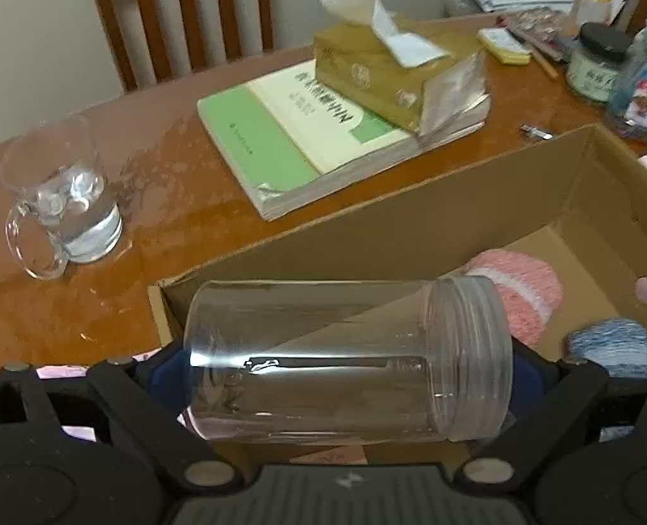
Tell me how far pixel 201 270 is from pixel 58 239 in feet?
0.590

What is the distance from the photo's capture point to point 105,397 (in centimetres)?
8.2

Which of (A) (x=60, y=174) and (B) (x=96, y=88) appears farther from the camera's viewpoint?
(B) (x=96, y=88)

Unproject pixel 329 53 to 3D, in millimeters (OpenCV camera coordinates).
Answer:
(4, -184, 392)

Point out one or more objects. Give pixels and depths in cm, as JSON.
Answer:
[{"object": "pink knitted roll", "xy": [520, 297], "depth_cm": 27.4}, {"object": "blue knitted roll", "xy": [612, 347], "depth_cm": 24.5}]

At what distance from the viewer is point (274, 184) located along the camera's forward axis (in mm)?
357

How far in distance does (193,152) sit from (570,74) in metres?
0.413

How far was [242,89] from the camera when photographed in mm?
434

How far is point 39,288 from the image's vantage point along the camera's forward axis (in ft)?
1.097

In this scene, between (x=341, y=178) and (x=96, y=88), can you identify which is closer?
(x=341, y=178)

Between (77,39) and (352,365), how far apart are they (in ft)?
3.406

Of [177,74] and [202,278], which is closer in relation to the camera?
[202,278]

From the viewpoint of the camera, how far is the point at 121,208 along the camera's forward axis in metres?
0.381

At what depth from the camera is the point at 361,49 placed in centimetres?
36.6

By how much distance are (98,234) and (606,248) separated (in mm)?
381

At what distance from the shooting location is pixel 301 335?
0.123 m

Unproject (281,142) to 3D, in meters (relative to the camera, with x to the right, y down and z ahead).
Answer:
(-0.036, -0.100, 0.386)

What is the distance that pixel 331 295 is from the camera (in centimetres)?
13.4
